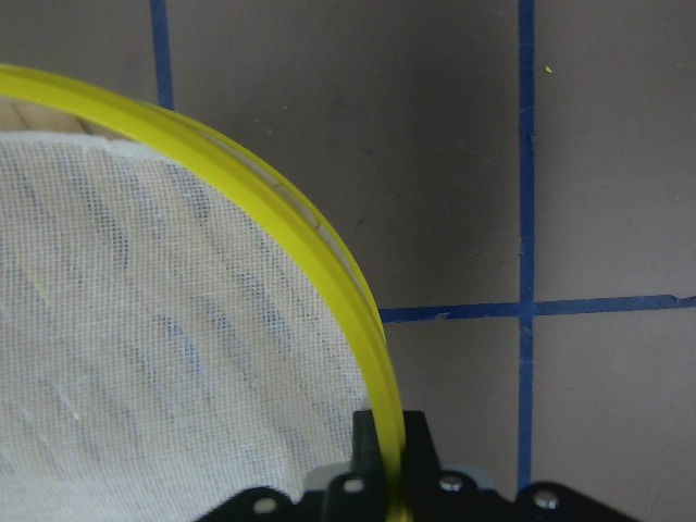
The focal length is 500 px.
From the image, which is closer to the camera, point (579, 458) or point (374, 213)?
point (374, 213)

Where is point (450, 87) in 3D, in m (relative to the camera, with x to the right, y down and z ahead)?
(0.063, -0.111, 0.328)

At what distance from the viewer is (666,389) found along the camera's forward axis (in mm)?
358

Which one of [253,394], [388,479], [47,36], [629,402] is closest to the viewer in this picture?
[388,479]

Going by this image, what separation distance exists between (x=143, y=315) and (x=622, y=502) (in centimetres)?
37.8

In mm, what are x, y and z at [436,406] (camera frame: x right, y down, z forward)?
(59, 107, 361)

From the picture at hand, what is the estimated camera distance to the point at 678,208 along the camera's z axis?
1.112ft

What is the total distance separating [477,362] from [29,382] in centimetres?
27.5

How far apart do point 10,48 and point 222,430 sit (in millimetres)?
308

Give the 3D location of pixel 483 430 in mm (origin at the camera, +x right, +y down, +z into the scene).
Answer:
(93, 125, 364)

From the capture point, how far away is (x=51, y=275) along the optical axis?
15.4cm

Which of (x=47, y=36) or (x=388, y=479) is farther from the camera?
(x=47, y=36)

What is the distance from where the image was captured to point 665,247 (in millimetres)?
343

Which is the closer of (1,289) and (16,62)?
(1,289)

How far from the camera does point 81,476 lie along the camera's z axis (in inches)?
6.75

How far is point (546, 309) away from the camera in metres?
0.351

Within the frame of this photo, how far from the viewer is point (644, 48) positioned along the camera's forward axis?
0.324 metres

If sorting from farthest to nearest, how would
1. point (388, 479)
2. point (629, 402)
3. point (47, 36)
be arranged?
point (629, 402) → point (47, 36) → point (388, 479)

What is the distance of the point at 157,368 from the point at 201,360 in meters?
0.015

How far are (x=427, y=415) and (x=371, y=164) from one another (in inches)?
7.21

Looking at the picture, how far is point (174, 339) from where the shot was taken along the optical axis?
16.2 cm

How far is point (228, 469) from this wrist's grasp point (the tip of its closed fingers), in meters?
0.055

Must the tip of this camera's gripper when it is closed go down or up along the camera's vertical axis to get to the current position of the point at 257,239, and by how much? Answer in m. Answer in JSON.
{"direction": "up", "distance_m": 0.065}

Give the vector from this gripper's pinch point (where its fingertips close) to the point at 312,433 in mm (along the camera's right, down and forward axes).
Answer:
(-24, -3, 3)

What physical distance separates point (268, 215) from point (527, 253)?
0.863 feet

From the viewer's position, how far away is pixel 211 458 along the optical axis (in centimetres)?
16.8

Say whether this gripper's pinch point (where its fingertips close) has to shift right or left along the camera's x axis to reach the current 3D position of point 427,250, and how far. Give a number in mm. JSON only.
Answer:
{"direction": "right", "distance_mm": 39}
